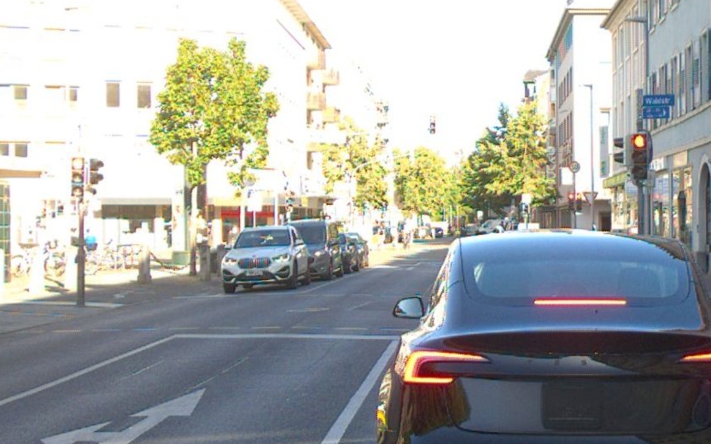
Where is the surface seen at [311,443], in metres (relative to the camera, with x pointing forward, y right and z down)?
(9.77, -0.30, 1.48)

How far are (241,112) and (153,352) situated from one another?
2863 centimetres

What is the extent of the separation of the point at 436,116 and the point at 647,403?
195 ft

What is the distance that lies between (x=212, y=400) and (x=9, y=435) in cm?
199

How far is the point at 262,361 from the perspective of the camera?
15.6 metres

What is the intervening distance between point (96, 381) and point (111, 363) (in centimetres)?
181

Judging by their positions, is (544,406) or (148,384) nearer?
(544,406)

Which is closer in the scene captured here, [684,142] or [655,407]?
[655,407]

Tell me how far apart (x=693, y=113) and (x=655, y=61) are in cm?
946

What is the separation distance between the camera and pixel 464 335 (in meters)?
5.73

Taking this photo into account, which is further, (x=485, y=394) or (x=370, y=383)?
(x=370, y=383)

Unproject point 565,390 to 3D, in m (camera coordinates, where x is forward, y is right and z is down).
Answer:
(5.70, 0.87, 0.67)

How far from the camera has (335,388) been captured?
508 inches

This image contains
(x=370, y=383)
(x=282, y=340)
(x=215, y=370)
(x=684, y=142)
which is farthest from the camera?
(x=684, y=142)

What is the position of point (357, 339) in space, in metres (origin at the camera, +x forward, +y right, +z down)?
(18.18, 0.03, 1.47)

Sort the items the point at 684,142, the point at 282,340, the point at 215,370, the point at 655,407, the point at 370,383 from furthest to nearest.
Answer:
the point at 684,142, the point at 282,340, the point at 215,370, the point at 370,383, the point at 655,407

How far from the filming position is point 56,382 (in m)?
14.5

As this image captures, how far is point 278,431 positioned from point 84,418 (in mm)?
1926

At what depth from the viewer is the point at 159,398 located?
41.2ft

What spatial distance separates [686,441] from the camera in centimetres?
557

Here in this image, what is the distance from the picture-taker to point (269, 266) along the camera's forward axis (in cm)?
3478

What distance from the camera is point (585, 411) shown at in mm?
5664

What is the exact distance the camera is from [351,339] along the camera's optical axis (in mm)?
17943
